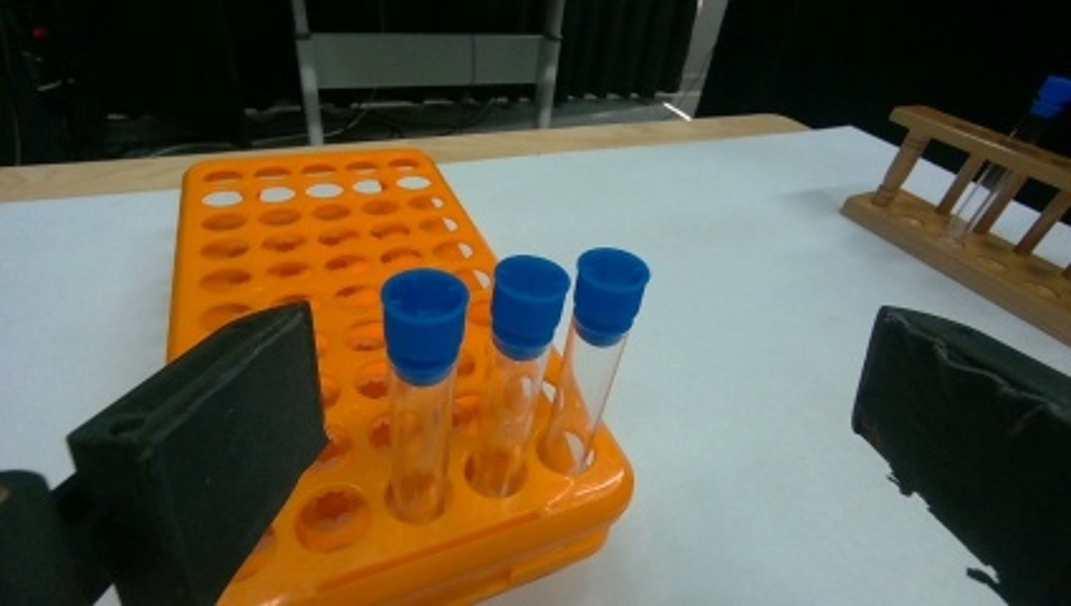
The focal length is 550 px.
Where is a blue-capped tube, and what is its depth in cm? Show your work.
Location: (612, 271)
Edges: (563, 355), (618, 367)
Span in the image = √((618 − 563)² + (367 − 355)²) = 56 px
True span ≈ 1.4 cm
Depth = focal length × true span ÷ span in the image = 550 × 1.4 ÷ 56 = 13.8 cm
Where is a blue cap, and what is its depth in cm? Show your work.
Location: (425, 296)
Edges: (425, 268), (425, 385)
Span in the image = 385 − 268 = 117 px
True span ≈ 2.3 cm
Depth = focal length × true span ÷ span in the image = 550 × 2.3 ÷ 117 = 10.8 cm
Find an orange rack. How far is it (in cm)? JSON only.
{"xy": [301, 223], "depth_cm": 24.7}
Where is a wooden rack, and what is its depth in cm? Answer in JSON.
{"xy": [999, 266], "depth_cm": 36.7}
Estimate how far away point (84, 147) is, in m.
1.45
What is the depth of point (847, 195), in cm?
46.4
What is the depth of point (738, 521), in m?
0.21
